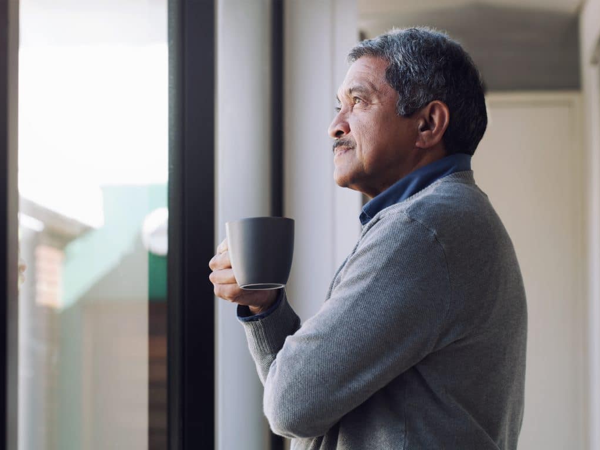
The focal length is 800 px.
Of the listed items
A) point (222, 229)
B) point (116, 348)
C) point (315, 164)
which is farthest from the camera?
point (315, 164)

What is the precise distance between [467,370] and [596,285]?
3.09 metres

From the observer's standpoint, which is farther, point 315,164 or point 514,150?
point 514,150

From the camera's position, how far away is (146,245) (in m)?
1.51

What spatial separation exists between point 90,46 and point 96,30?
0.15 ft

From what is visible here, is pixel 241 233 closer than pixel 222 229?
Yes

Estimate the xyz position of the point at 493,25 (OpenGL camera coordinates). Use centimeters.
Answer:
(99, 102, -411)

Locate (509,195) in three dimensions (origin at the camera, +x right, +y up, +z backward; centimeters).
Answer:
(114, 16, -439)

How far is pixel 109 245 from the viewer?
54.0 inches

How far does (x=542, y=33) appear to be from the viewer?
4.22m

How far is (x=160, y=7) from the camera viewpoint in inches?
62.2

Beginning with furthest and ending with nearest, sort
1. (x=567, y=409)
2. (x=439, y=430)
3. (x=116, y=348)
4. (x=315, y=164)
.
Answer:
1. (x=567, y=409)
2. (x=315, y=164)
3. (x=116, y=348)
4. (x=439, y=430)

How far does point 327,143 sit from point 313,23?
14.7 inches

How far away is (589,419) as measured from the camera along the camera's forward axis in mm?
4099

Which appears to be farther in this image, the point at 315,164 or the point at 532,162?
the point at 532,162

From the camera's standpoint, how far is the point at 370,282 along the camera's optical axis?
0.87m

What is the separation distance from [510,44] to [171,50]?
3.18 metres

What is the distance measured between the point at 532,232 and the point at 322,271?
2365mm

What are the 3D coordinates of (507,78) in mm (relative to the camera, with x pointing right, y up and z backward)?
(1172, 825, -4532)

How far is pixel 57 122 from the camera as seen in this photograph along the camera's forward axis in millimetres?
1164

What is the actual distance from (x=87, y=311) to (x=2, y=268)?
0.42m

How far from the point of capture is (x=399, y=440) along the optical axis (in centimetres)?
89

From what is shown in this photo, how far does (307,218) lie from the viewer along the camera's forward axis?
7.64 ft
